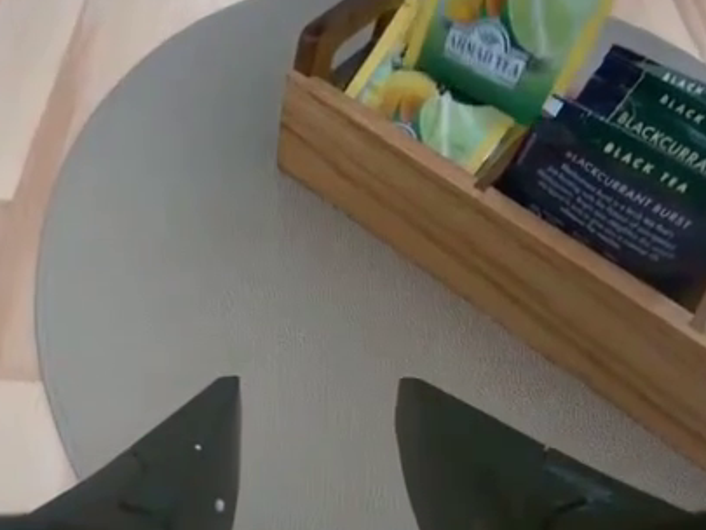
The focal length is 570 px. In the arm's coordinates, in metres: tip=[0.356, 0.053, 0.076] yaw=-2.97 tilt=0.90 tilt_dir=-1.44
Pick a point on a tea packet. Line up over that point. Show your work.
Tea packet: pixel (705, 138)
Spot straight below the gripper: (289, 499)
Error right in the picture ≈ 0.130 m
Error up in the picture ≈ 0.098 m
Picture right, in the arm's axes = (cos(yaw), sin(yaw)) = (cos(-2.97), sin(-2.97)) = (-0.985, -0.171)
Picture up, in the arm's axes = (-sin(yaw), cos(yaw)) = (0.171, -0.985)
Move = error right × picture right + error up × picture up = 0.130 × (-0.985, -0.171) + 0.098 × (0.171, -0.985) = (-0.111, -0.119) m
Target = tip + move = (0.356, 0.053) + (-0.111, -0.119) = (0.245, -0.066) m
Length of the move = √((-0.111)² + (-0.119)²) = 0.163 m
Lined up already (within 0.02 m)? 0.163 ≥ 0.02, so no
